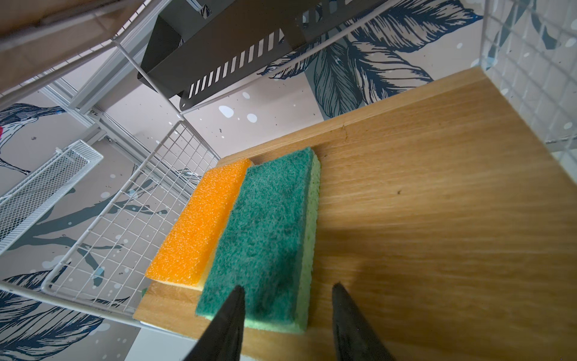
If I rotate the picture 270 degrees clockwise, is the gripper below or above the orange sponge at (181, 263)?
above

If this photo were flipped vertically, which side would the orange sponge at (181, 263) be on, right or left?
left

